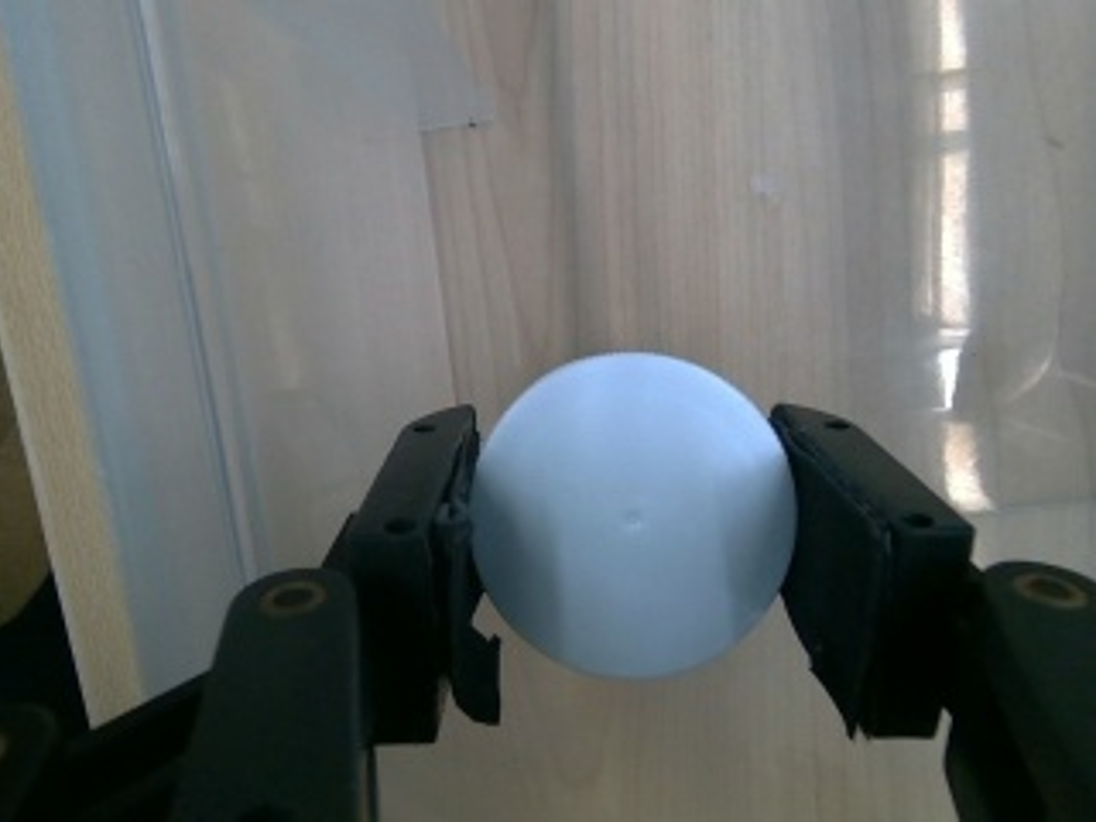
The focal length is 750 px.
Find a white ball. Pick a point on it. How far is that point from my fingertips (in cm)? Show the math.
Where the fingertips would meet: at (619, 455), depth: about 11.2 cm
White ball: at (635, 515), depth: about 8.9 cm
Ahead = object depth - fingertip depth = 8.9 - 11.2 = -2.3 cm
Right of the fingertips: about 0.0 cm
Down from the fingertips: about 0.6 cm
Straight-line distance = sqrt(ahead^2 + right^2 + down^2) = sqrt((-2.3)^2 + 0.0^2 + 0.6^2) = 2.4 cm
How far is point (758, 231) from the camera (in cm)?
15.0
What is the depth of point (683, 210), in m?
0.150
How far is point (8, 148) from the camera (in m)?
0.156
